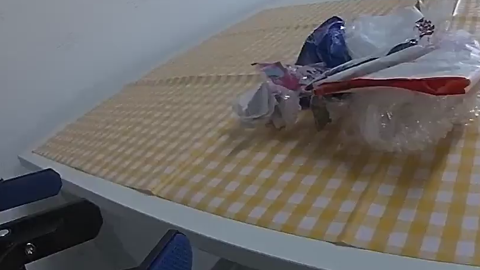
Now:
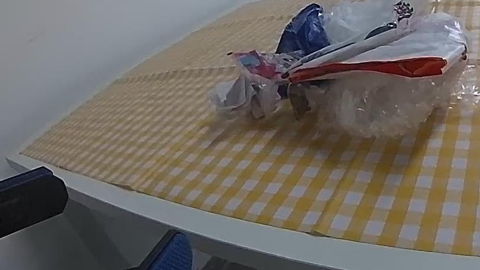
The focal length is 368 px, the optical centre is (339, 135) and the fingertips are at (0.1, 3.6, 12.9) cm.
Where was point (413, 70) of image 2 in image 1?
[437, 88]
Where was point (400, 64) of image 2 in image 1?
[424, 82]
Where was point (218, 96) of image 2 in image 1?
[239, 105]
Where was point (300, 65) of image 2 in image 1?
[324, 78]
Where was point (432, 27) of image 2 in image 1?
[453, 46]
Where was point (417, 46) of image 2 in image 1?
[440, 65]
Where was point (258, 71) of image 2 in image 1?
[282, 83]
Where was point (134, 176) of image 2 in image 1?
[154, 181]
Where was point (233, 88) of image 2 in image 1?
[255, 97]
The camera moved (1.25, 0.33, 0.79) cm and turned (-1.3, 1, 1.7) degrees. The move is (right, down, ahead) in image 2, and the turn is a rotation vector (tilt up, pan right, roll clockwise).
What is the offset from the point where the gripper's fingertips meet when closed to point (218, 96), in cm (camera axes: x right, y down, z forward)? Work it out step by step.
Match in image 1: (239, 105)
Lens distortion: too large to triangulate
Estimated depth ~ 33.1 cm
Right of the camera ~ -11.4 cm
Down from the camera ~ -3.6 cm
Offset = (right, down, depth) - fingertips = (-11.4, -3.6, 33.1) - (0.1, 3.6, 12.9) = (-11.5, -7.2, 20.2) cm
Between the fingers? no
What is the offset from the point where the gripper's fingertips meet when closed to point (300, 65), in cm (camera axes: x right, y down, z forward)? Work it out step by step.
Match in image 1: (324, 78)
Lens distortion: small
Without the rotation = (324, 78) rotated by (1.3, -1, -1.7) degrees = (316, 70)
Shift in x = 316 - 300 = 16 px
Pixels from centre = 316 - 339 = -23 px
Depth = (focal length * move right - pixels from centre * move ahead) / shift = (368 * 1.25 - (-23) * 0.79) / 16 = (460 - (-18.17)) / 16 = 478.17 / 16 = 29.9 cm
Right of the camera = (x - centre x) * depth / focal length = (300 - 339) * 29.9 / 368 = -3.2 cm
Down from the camera = (y - centre y) * depth / focal length = (65 - 135) * 29.9 / 368 = -5.7 cm
Offset = (right, down, depth) - fingertips = (-3.2, -5.7, 29.9) - (0.1, 3.6, 12.9) = (-3.3, -9.3, 17.0) cm
Between the fingers? no
